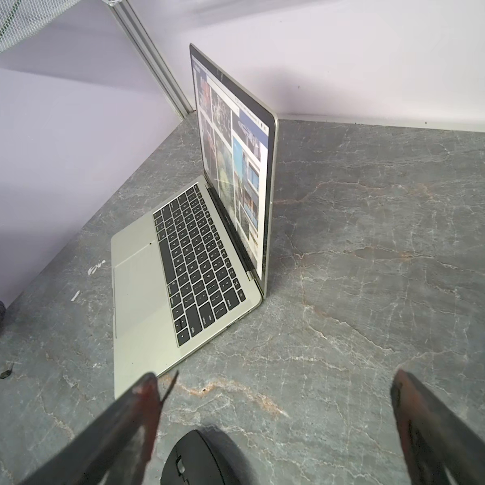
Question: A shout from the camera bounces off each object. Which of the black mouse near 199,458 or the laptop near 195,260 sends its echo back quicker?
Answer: the black mouse

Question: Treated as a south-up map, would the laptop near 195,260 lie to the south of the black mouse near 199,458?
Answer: yes

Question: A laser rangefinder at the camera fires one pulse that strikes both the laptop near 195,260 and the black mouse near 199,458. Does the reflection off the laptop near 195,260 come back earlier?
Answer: no

